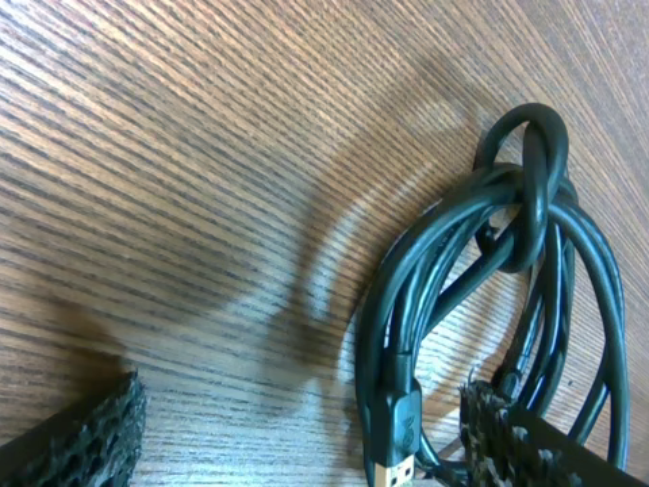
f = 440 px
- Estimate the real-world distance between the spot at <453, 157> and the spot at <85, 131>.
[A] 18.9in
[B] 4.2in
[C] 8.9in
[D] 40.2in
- B
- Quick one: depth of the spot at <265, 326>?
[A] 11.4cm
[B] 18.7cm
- A
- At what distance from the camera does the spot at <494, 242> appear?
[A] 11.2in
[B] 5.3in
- B
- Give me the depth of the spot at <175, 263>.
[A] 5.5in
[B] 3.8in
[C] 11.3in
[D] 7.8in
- B
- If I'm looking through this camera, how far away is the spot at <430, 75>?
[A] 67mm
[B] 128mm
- B
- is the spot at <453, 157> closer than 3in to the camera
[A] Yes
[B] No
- B
